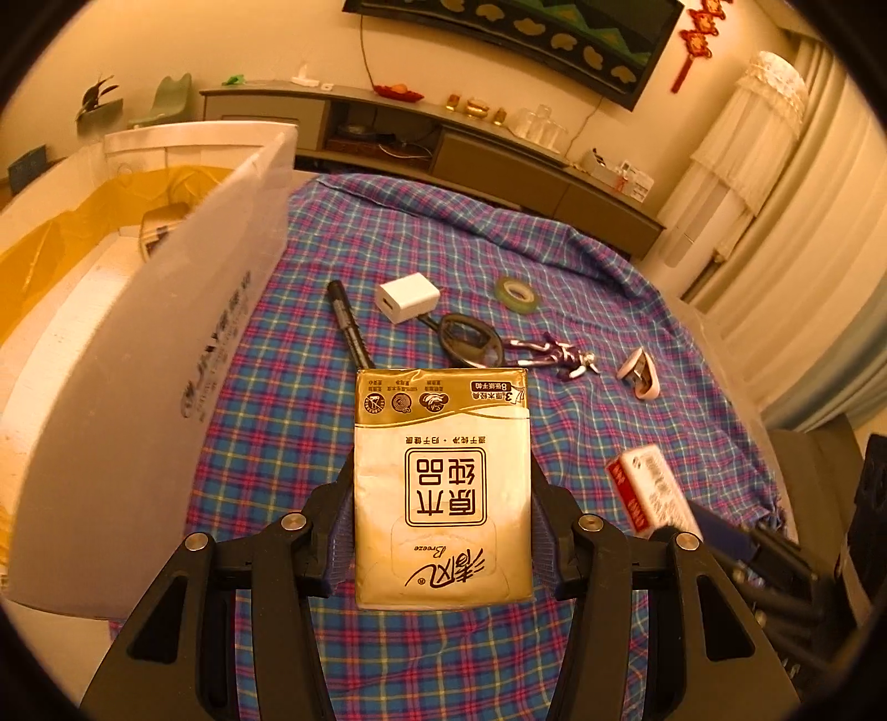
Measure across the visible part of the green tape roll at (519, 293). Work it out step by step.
Physical span ≈ 4.9 cm
Opposite edges: (494, 285), (538, 305)
Span in pixels = √((538 - 494)² + (305 - 285)²) = 48 px
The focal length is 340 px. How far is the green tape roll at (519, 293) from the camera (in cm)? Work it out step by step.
Depth = focal length × physical span / span in pixels = 340 × 4.9 / 48 = 34.7 cm
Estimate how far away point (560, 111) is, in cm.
128.0
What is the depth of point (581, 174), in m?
1.328
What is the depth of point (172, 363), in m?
0.113
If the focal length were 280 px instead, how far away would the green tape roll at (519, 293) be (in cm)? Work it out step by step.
Depth = focal length × physical span / span in pixels = 280 × 4.9 / 48 = 28.6 cm
